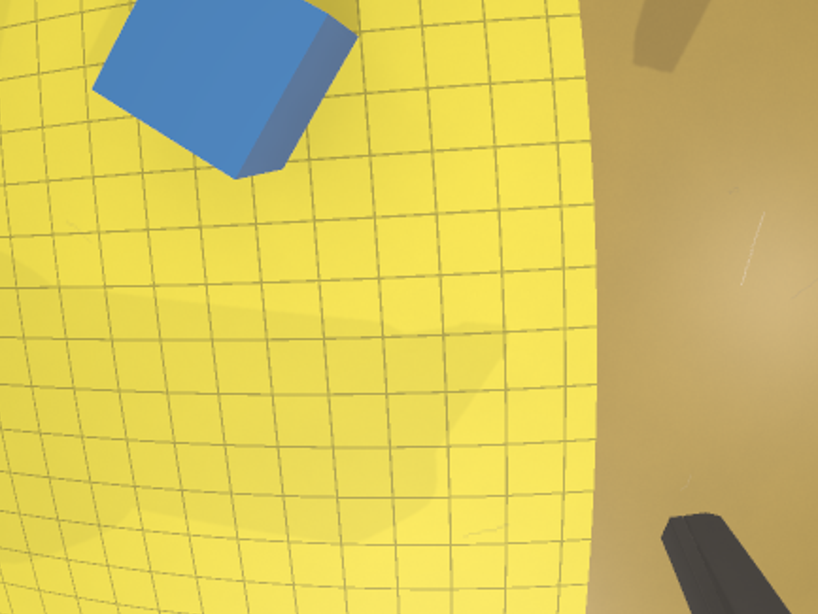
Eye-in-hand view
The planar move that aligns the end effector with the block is 17 millimeters left and 50 millimeters up.
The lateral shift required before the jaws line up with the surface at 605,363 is 65 millimeters right.
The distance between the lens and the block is 135 millimeters.
